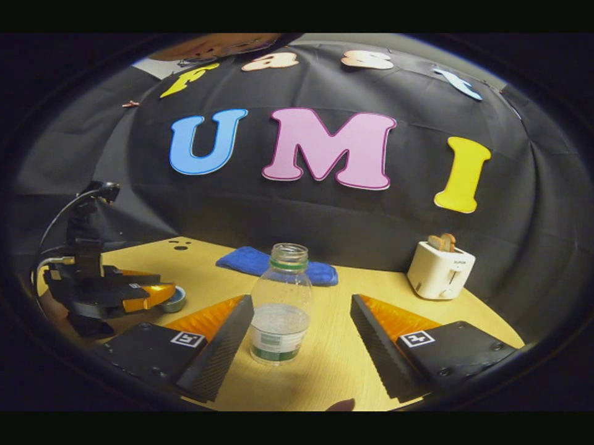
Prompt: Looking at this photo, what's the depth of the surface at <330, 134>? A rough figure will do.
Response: approximately 48 centimetres

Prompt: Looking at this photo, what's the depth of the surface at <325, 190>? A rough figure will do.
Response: approximately 55 centimetres

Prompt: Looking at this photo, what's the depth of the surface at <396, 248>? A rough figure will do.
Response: approximately 56 centimetres

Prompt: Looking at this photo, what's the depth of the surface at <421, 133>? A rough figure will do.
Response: approximately 41 centimetres

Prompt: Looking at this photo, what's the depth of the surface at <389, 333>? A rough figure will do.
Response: approximately 7 centimetres

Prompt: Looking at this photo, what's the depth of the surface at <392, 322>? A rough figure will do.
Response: approximately 9 centimetres

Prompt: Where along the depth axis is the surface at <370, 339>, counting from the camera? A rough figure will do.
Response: approximately 8 centimetres

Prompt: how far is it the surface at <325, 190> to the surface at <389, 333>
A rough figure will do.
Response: approximately 50 centimetres

